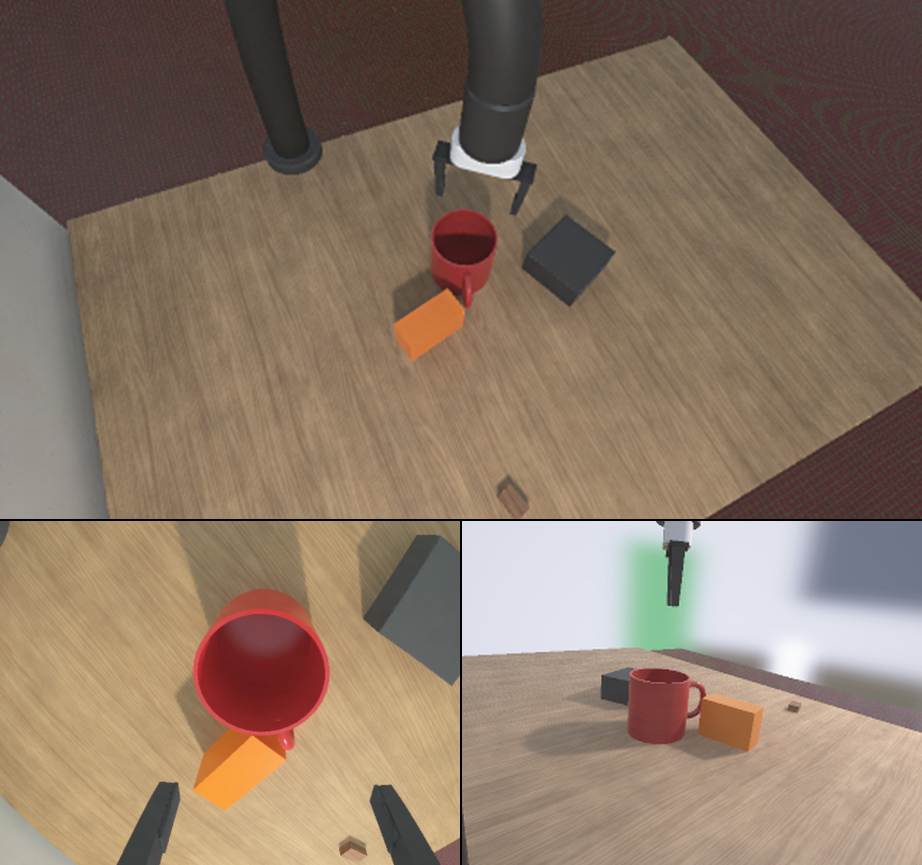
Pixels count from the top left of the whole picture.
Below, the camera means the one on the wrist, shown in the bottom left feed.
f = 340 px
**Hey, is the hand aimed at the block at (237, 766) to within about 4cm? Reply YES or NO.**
NO

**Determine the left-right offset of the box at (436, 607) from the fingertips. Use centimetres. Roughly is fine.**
right: 13cm

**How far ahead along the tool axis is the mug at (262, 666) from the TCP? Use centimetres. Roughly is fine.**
~18cm

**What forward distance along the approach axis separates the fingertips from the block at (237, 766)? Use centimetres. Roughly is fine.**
~13cm

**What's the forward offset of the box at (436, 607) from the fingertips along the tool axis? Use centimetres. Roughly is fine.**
~14cm

